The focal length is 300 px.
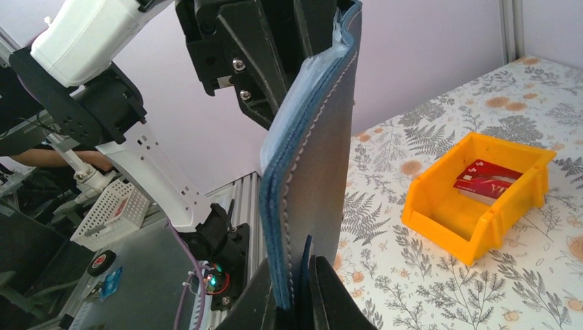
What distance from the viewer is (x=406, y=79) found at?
0.743 m

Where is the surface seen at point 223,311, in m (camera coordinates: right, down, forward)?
(-0.126, 0.260, 0.529)

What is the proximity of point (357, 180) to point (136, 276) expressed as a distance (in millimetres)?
595

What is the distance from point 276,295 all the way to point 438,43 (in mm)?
795

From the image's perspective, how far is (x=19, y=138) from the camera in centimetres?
87.6

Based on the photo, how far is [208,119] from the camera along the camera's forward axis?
30.05 inches

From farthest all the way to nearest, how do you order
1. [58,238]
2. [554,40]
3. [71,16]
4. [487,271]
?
[58,238], [554,40], [487,271], [71,16]

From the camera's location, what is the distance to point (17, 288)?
5.221 ft

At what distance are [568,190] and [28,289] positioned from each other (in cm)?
234.9

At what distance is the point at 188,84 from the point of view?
2.320 feet

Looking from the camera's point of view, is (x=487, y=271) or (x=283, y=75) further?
(x=487, y=271)

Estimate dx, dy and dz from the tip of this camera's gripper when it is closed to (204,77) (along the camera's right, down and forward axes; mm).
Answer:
(-56, -89, 85)

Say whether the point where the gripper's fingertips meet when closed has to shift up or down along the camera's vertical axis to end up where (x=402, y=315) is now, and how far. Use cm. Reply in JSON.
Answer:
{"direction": "down", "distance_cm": 16.3}

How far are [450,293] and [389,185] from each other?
235 millimetres

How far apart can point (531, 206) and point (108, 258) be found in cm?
99.0

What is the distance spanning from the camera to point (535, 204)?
0.411 m

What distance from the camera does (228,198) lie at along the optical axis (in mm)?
816

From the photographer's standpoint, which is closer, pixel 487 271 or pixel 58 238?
pixel 487 271

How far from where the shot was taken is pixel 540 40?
64.3 centimetres

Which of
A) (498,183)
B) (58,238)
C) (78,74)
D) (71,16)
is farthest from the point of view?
(58,238)

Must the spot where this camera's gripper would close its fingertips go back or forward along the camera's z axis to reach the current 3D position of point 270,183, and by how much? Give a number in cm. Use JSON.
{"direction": "back", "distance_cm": 3.7}

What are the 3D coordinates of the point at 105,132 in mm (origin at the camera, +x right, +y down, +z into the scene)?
(-245, -46, 383)

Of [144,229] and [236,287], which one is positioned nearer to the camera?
[236,287]

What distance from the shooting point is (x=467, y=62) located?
732mm

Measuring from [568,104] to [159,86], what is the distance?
0.838m

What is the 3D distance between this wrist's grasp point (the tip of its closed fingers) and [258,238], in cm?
56.1

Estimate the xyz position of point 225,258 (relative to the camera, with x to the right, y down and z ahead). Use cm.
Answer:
(-12.8, 17.3, 56.3)
